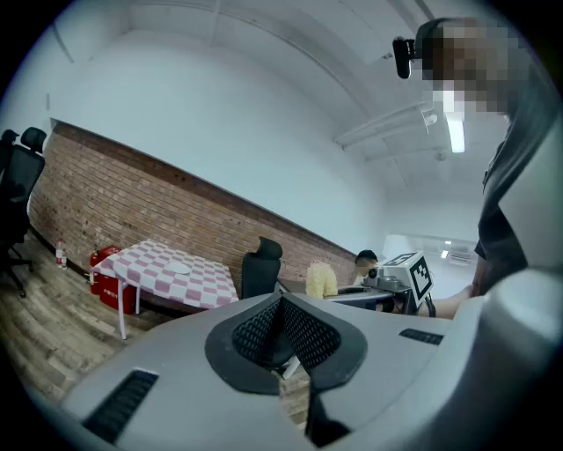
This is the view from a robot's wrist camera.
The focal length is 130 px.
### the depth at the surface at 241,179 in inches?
45.3

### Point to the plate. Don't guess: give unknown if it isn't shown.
177,268

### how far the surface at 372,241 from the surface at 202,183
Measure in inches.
112.5

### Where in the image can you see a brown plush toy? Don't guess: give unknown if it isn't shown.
unknown

